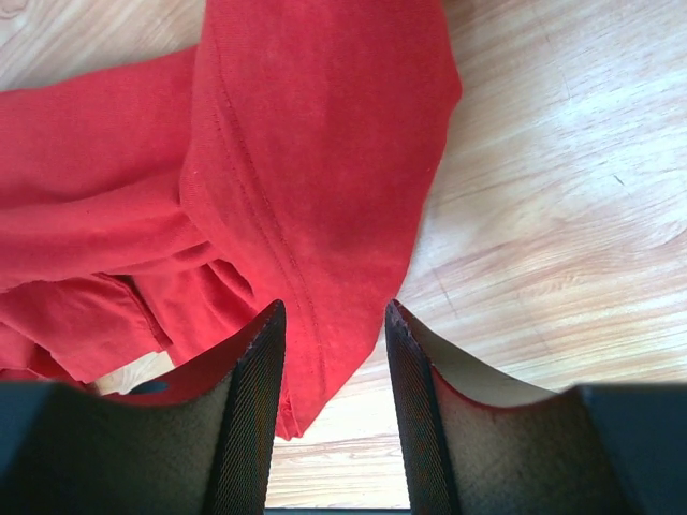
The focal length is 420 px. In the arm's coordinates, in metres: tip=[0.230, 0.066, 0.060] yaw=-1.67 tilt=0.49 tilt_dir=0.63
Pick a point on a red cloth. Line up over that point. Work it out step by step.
Red cloth: pixel (187, 188)
Going straight down, the gripper lands at: (364, 265)
Offset right in the image ≈ -0.071 m
Offset up in the image ≈ 0.033 m
Image right, in the arm's axes = (cos(yaw), sin(yaw)) = (cos(-1.67), sin(-1.67)) = (-0.099, -0.995)
Image up, in the arm's axes = (-sin(yaw), cos(yaw)) = (0.995, -0.099)
Move = offset right * image right + offset up * image up = -0.071 * (-0.099, -0.995) + 0.033 * (0.995, -0.099) = (0.040, 0.067) m
Target = tip + move = (0.230, 0.066) + (0.040, 0.067) = (0.270, 0.133) m
Distance to move = sqrt(0.040^2 + 0.067^2) = 0.078 m
Lined up already (within 0.02 m)? 0.078 >= 0.02, so no
